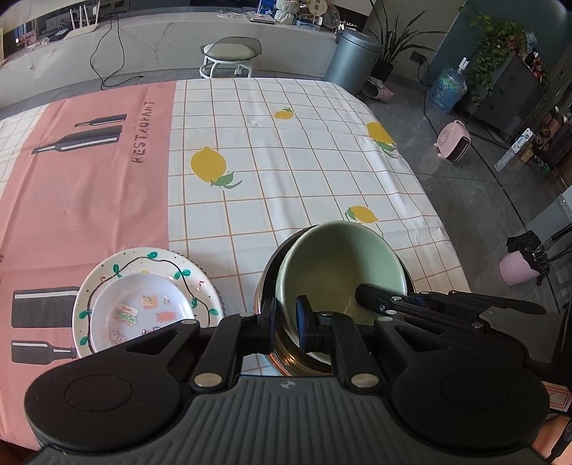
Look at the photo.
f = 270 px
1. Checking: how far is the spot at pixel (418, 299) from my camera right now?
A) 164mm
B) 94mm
A)
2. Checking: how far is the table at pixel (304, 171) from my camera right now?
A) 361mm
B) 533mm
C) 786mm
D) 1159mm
A)
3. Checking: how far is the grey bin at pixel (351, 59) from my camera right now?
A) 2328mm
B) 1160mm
B)
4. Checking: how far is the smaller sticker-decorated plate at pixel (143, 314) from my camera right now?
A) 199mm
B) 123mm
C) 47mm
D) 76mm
A)
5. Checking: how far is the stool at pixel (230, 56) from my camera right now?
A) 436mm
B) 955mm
B)
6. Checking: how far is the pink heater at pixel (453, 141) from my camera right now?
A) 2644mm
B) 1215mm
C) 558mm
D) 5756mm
B)
